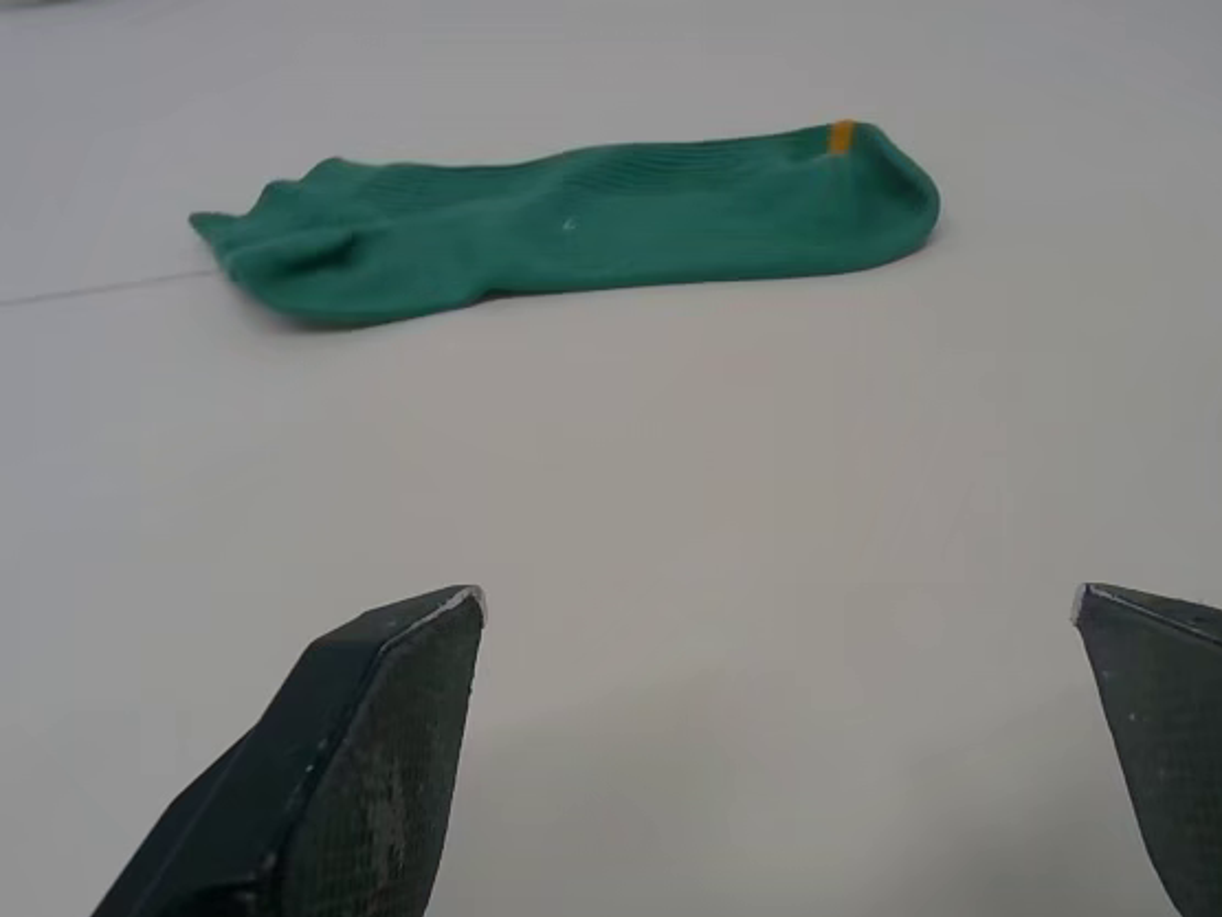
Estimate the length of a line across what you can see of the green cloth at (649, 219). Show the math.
Real size ~ 22.3 cm
Edge pixels: (214, 251), (937, 198)
Size in pixels = sqrt((937 - 214)**2 + (251 - 198)**2) = 725 px
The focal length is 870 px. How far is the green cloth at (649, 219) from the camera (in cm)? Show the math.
Distance = focal length * real size / size in pixels = 870 * 22.3 / 725 = 26.8 cm
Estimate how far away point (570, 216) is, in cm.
27.5
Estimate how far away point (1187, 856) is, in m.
0.078
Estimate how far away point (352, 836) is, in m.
0.064
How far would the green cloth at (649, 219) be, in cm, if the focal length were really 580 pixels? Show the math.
Distance = focal length * real size / size in pixels = 580 * 22.3 / 725 = 17.8 cm
